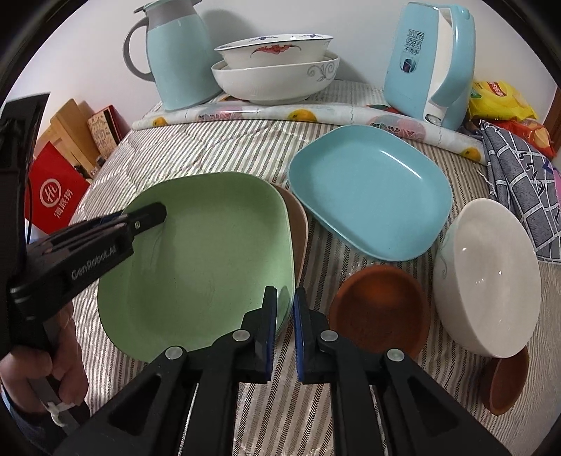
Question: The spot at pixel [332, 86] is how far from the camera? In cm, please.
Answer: 31.4 cm

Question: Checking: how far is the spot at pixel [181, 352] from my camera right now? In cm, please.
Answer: 6.4 cm

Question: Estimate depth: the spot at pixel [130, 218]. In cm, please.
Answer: 12.5 cm

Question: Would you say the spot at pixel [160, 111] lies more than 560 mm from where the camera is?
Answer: No

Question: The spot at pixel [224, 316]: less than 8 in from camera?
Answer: Yes

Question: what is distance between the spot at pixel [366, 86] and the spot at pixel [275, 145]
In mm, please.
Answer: 257 mm

